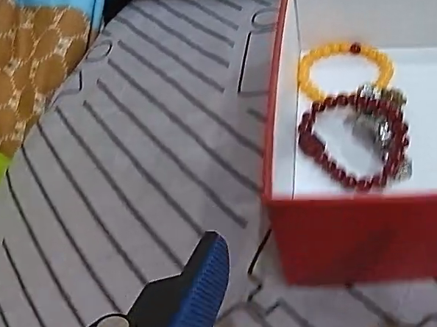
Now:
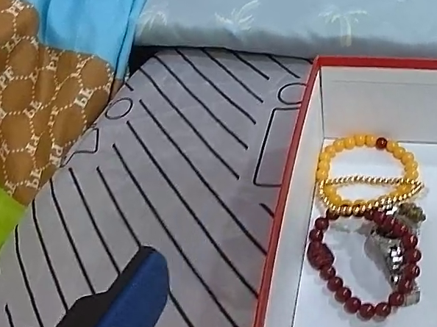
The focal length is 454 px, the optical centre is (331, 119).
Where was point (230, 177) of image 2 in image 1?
[215, 91]
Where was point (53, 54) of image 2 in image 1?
[29, 13]
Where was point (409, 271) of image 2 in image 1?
[399, 142]
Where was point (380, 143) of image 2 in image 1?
[354, 49]
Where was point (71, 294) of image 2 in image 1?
[72, 221]
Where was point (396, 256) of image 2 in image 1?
[385, 131]
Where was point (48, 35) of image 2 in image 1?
out of view
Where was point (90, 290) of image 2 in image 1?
[88, 209]
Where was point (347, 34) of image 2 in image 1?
out of view
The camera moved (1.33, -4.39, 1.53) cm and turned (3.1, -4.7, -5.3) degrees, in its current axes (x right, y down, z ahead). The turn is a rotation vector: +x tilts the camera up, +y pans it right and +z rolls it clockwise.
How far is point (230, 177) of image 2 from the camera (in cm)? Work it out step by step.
In image 1: (215, 91)
Lens distortion: small
Corrected for the turn = (215, 91) rotated by (-3.1, 4.7, 5.3) degrees = (256, 107)
Shift in y = 107 - 177 = -70 px
Pixels from centre = 107 - 119 = -12 px
Depth = (focal length × move down - pixels from centre × move ahead) / shift = (454 × (-4.39) - (-12) × 1.53) / (-70) = (-1993.06 - (-18.36)) / (-70) = -1974.7 / (-70) = 28.2 cm
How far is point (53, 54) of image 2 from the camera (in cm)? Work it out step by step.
In image 1: (29, 13)
Lens distortion: too large to triangulate
Depth ≈ 35.3 cm
